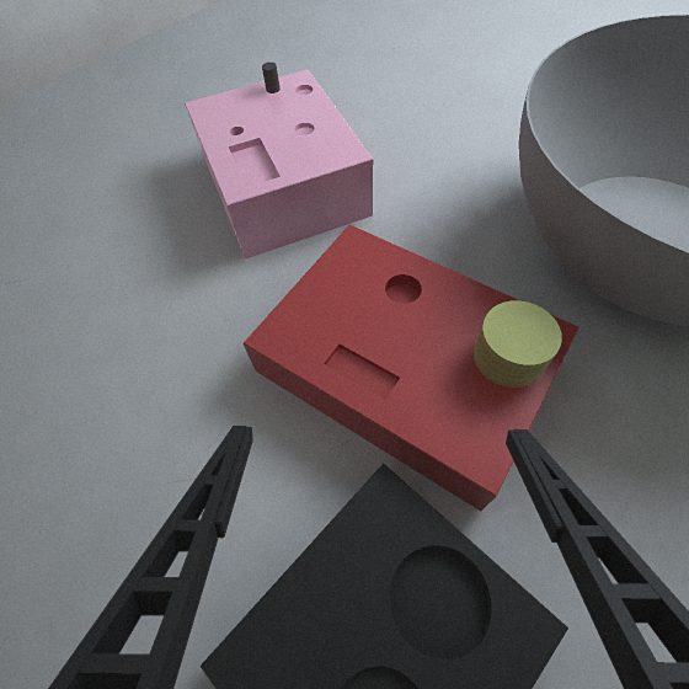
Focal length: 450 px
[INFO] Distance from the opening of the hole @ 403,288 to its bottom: 0.8 centimeters
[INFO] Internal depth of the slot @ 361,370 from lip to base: 0.3 centimeters
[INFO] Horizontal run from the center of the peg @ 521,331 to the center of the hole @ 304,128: 20.3 centimeters
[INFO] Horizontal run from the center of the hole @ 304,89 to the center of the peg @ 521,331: 24.5 centimeters
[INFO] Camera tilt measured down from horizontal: 59 deg
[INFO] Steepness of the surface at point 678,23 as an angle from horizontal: 87 deg
